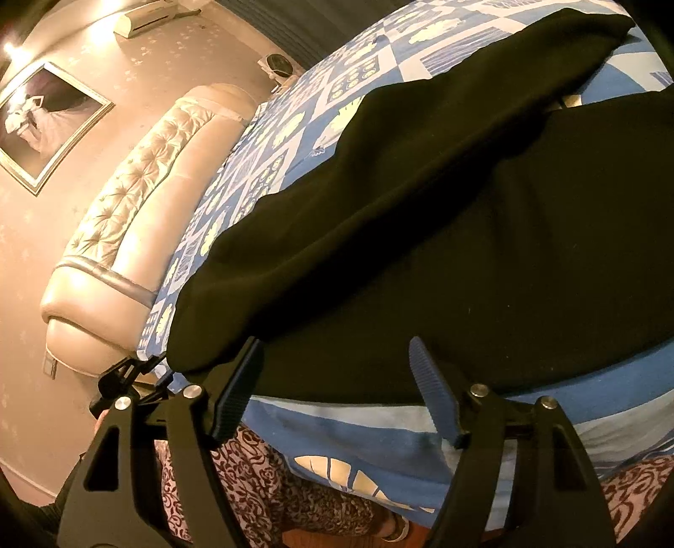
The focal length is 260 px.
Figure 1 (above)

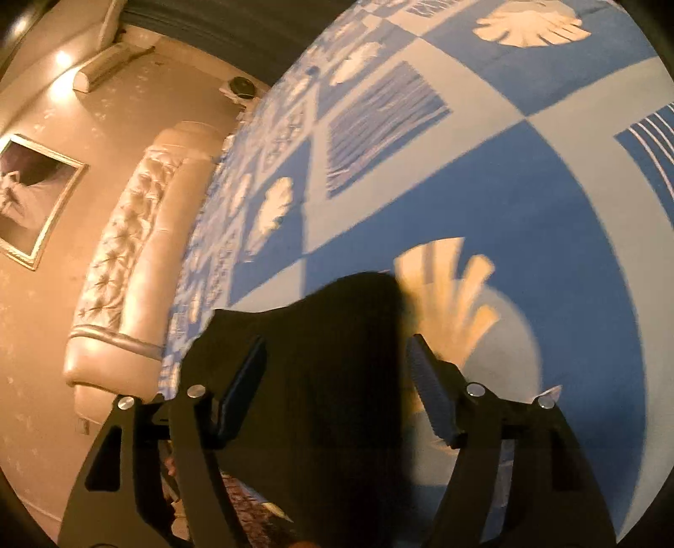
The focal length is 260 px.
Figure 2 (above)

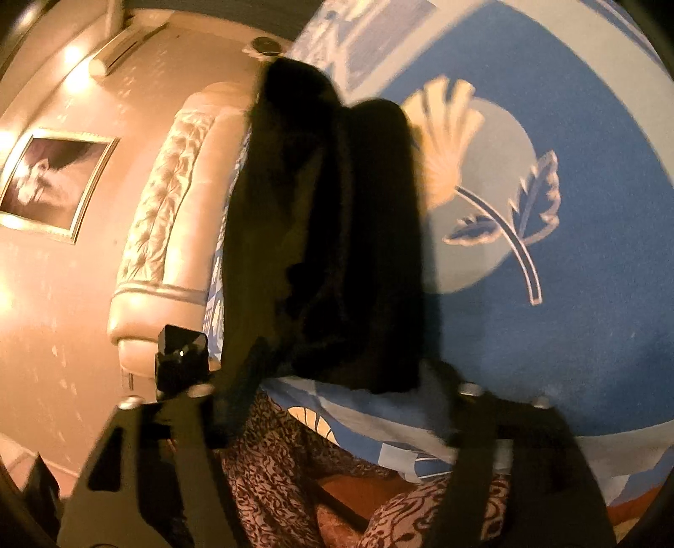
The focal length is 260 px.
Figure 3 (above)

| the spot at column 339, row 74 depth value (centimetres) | 28.5 |
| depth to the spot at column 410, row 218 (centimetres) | 12.8 |
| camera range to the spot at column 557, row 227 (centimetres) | 6.9 |
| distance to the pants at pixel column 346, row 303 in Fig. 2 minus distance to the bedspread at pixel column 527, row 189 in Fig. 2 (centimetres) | 6.3 |
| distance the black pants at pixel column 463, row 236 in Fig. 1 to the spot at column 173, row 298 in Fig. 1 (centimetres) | 81.6 |
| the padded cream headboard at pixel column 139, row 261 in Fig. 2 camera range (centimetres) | 108.4 |
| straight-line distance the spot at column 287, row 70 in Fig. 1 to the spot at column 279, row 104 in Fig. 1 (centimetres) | 159.4 |
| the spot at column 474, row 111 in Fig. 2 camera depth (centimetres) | 14.2 |
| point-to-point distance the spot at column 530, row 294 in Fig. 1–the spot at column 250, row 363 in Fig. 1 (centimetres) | 12.4 |
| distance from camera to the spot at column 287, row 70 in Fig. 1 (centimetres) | 210.8 |
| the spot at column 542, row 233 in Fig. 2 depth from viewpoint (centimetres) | 9.6 |
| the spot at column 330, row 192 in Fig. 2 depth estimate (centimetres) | 26.0 |
